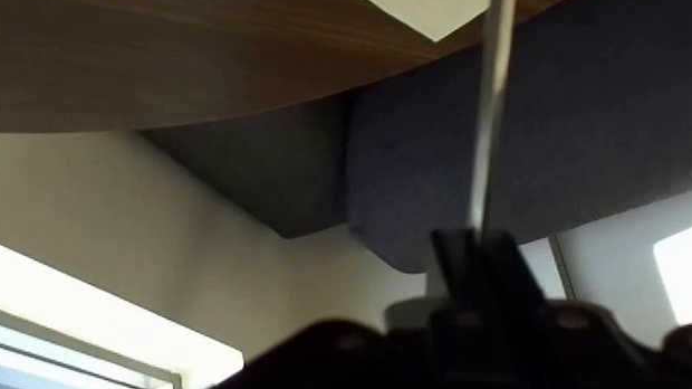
Query: For the surface at (x=690, y=341) and the surface at (x=190, y=162), which is farther from the camera?
Result: surface at (x=190, y=162)
Query: How far are the surface at (x=31, y=344) and the surface at (x=690, y=341) from each other (meters)? Digits only.
Result: 1.24
Query: Which is further off, the surface at (x=31, y=344) or the surface at (x=296, y=208)?
Result: surface at (x=296, y=208)
Query: How far is the surface at (x=647, y=183) from where the picture was taken (meters)? Digits only.
Result: 1.38
Query: How far is the surface at (x=296, y=208) away from the surface at (x=614, y=129) (meters)? Digits only.
Result: 0.62
